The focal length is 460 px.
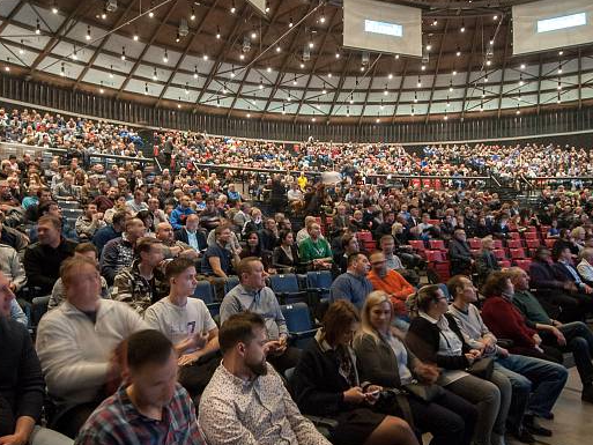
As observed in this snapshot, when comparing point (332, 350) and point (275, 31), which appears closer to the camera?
point (332, 350)

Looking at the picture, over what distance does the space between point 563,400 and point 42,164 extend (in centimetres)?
1126

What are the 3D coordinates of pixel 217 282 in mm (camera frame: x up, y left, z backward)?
(-638, 832, -4921)

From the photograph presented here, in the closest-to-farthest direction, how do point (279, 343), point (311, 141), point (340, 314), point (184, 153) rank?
point (340, 314), point (279, 343), point (184, 153), point (311, 141)

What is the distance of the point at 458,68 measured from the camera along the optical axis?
87.4 feet

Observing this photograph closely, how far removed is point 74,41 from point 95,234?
17991 millimetres

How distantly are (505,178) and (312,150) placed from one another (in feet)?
35.0

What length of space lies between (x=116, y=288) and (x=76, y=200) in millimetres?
5900

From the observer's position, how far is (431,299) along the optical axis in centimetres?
322

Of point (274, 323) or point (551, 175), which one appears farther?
point (551, 175)

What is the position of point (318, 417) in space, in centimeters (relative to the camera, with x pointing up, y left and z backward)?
(-102, -11, -241)

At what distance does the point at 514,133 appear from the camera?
2641cm

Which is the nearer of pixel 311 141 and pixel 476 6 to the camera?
pixel 476 6

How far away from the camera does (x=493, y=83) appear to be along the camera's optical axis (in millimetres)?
26754

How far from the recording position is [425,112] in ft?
92.7

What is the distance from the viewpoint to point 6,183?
7.02 metres

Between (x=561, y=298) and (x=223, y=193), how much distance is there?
789cm

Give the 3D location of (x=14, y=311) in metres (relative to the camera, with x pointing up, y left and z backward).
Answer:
(-0.55, 1.73, -2.86)

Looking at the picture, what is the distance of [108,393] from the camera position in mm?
2015

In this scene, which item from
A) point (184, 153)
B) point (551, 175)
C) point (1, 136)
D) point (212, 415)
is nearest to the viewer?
point (212, 415)

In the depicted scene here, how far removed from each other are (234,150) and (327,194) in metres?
10.6

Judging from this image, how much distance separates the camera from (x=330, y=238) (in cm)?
928

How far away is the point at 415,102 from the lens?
28239 millimetres
